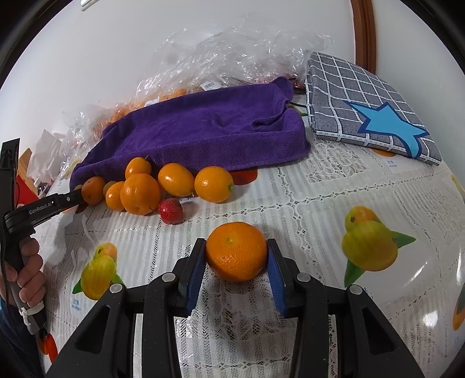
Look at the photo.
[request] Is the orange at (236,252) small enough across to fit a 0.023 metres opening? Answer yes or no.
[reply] no
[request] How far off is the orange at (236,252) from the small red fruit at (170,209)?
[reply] approximately 0.076 metres
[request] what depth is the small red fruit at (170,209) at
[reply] approximately 0.145 metres
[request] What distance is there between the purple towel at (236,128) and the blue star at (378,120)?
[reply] approximately 0.225 metres
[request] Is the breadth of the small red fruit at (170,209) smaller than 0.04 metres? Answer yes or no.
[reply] yes
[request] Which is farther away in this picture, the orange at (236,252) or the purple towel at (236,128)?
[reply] the purple towel
